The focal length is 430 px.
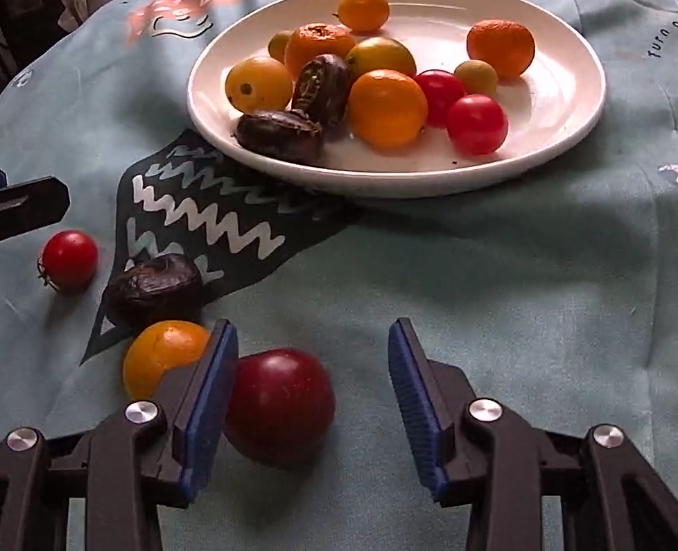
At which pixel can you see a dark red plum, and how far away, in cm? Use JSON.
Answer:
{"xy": [284, 405], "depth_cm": 12.1}

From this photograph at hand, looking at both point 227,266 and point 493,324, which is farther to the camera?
point 227,266

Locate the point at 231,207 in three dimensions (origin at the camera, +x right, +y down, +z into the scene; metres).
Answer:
(-0.052, -0.032, 0.199)

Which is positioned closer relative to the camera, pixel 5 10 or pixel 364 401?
pixel 364 401

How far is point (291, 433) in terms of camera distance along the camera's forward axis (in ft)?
0.397

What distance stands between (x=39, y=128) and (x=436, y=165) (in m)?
0.320

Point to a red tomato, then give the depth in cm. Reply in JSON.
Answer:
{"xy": [69, 260], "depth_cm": 18.0}

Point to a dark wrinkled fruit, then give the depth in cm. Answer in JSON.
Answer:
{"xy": [156, 287], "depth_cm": 15.3}

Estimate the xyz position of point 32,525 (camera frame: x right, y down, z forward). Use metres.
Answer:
(-0.047, 0.042, 0.046)

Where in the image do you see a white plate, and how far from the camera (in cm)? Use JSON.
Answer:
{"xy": [565, 97], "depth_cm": 20.5}

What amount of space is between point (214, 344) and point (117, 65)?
1.093ft

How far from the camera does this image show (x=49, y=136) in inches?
10.64

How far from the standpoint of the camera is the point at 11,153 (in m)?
0.269

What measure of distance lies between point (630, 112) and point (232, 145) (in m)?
0.227

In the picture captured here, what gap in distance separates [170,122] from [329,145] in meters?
0.120

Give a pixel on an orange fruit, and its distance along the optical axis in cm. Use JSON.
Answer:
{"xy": [163, 353], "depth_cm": 13.2}

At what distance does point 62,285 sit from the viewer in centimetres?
18.1

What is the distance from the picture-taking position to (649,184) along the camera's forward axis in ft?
0.485

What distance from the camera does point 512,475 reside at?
0.062 m

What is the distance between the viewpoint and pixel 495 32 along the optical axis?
8.34 inches

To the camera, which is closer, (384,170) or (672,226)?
(672,226)

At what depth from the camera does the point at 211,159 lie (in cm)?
23.6
